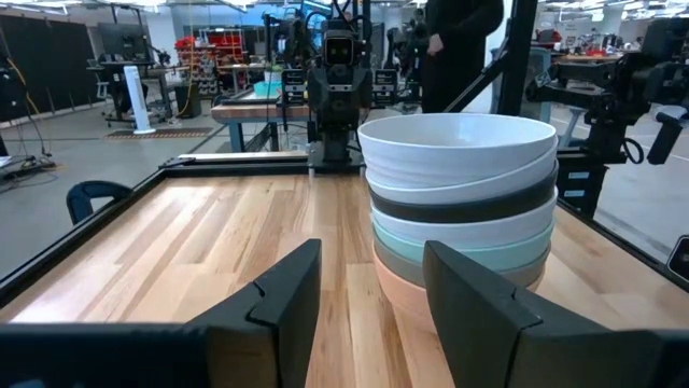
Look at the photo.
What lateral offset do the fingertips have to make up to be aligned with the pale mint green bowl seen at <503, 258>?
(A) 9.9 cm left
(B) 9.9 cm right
B
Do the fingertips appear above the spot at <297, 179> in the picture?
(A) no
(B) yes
A
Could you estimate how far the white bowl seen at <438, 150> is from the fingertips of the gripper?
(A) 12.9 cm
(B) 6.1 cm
A
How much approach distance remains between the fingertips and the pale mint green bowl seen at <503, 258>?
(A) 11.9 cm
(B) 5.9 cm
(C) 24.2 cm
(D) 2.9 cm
A
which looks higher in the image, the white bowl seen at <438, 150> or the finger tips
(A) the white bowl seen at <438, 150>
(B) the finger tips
A
